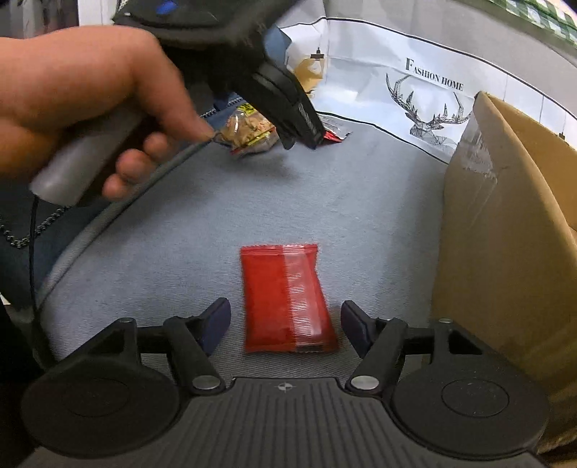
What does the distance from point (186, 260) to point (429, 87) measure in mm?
532

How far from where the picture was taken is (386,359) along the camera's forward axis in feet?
0.219

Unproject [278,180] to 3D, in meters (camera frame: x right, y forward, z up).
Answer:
(-0.007, 0.274, 0.064)

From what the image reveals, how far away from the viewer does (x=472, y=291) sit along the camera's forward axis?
0.431ft

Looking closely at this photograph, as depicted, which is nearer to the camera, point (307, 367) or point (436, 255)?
point (307, 367)

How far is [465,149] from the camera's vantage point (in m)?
0.236

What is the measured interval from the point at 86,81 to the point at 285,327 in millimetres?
154

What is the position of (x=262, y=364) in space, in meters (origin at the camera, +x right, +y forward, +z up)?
(-0.014, 0.151, -0.074)

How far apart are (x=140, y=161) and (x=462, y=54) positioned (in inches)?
23.23

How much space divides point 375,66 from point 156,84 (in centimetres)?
50.2

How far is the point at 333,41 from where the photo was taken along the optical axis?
0.431m

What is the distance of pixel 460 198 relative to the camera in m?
0.212

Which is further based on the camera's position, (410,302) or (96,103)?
(410,302)

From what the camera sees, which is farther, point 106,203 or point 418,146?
point 418,146

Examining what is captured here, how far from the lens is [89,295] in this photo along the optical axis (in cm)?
16.7

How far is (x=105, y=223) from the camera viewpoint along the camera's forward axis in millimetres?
212

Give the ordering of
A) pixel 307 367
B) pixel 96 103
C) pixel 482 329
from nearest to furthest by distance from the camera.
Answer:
1. pixel 96 103
2. pixel 482 329
3. pixel 307 367

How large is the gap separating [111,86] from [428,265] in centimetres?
25.0

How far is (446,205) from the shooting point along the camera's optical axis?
0.258m

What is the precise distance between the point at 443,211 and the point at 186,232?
0.265 metres

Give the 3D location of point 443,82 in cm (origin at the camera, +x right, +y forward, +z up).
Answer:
(31.7, 40.2, 32.2)

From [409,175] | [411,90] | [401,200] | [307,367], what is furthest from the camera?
[411,90]

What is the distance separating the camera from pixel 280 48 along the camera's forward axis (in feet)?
1.270
